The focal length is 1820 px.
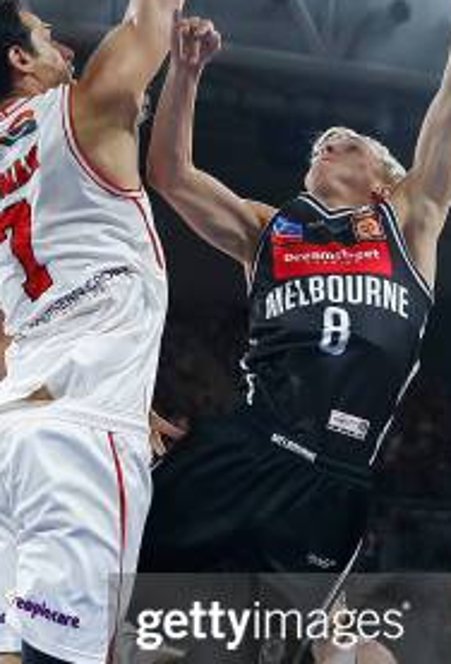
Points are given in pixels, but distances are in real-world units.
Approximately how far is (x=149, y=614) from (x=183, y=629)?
0.31m

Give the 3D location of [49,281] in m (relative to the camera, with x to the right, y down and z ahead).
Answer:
(-0.42, -0.12, 4.30)

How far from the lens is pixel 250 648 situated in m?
5.03

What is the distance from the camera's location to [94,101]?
13.8ft

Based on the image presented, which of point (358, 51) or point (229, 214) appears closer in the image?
point (229, 214)

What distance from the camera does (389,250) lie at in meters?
4.95

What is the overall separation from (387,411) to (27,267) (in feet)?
3.42

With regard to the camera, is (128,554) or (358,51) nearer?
(128,554)

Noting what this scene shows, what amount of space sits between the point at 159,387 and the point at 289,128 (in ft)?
23.1

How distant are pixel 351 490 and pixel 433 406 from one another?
93.6 feet

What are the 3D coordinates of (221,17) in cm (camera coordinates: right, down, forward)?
(-4, -349, 2033)

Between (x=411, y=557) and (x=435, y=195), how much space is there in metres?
23.6

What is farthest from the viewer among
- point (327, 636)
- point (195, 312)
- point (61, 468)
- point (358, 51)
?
point (195, 312)

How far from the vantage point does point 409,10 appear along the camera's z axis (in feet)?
67.9

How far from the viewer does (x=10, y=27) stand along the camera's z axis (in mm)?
4520

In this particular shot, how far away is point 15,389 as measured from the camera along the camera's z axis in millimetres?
4264

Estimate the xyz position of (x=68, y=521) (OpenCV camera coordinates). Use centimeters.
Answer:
(-35, 42, 401)

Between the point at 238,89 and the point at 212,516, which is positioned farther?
the point at 238,89

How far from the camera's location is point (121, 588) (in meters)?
4.18

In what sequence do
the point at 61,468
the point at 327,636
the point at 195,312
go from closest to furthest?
the point at 61,468
the point at 327,636
the point at 195,312

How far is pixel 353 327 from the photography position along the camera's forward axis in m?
4.72

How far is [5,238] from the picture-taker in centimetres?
435

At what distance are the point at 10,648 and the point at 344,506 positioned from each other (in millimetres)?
903
